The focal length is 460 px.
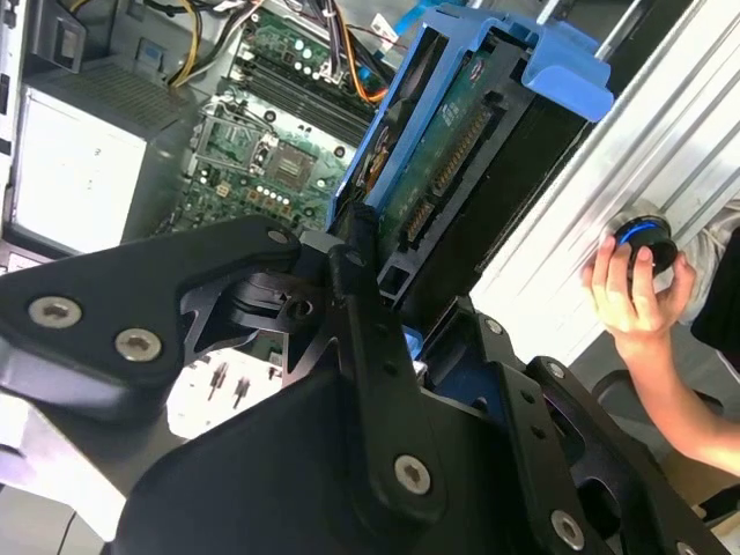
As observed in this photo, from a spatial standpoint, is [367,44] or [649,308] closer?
[367,44]

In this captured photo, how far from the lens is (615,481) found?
0.303 ft

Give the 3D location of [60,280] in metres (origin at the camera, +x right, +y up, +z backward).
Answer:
(-0.047, -0.001, -0.070)

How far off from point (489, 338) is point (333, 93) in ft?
1.174

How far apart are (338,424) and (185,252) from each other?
44mm

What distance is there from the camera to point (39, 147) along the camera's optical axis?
316 millimetres

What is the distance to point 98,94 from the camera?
33.4cm

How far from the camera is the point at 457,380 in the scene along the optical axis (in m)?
0.118

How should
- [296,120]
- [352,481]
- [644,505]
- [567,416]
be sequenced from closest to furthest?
[352,481] < [644,505] < [567,416] < [296,120]

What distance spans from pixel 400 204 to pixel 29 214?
1.113ft

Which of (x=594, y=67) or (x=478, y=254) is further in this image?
(x=478, y=254)

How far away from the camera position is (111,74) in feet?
1.223

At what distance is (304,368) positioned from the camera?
102 mm

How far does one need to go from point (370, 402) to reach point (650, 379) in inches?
26.30

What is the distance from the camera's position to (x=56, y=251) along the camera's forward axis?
36.0 cm

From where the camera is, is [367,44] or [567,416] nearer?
[567,416]

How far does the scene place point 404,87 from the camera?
0.175 meters

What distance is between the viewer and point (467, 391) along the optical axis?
0.109 m

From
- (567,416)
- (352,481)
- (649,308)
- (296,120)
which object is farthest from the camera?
(649,308)

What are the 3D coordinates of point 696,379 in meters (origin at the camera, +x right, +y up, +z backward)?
(1.283, -0.408, -1.770)

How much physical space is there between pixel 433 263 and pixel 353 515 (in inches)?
3.00

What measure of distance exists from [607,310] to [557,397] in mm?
464

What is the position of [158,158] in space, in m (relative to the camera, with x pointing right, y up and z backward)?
(-0.164, 0.092, -0.359)
